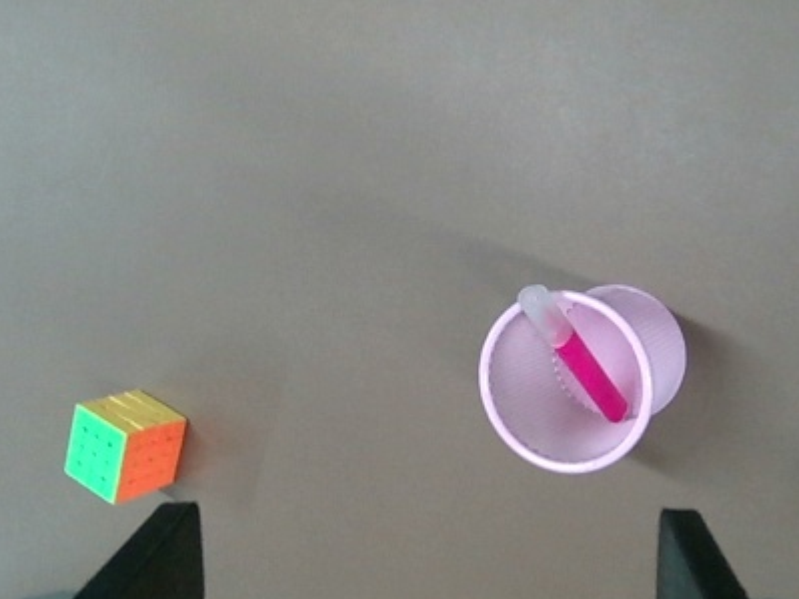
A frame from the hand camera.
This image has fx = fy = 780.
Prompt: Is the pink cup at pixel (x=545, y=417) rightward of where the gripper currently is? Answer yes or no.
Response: Yes

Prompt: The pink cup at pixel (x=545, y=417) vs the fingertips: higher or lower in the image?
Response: Higher

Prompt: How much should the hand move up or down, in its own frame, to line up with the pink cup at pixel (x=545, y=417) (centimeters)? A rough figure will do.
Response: 5 cm down

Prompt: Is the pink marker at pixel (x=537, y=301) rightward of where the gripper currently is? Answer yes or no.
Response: Yes

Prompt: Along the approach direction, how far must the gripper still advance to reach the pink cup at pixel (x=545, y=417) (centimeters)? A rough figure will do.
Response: 27 cm

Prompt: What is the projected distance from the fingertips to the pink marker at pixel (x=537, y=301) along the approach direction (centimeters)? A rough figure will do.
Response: 21 cm

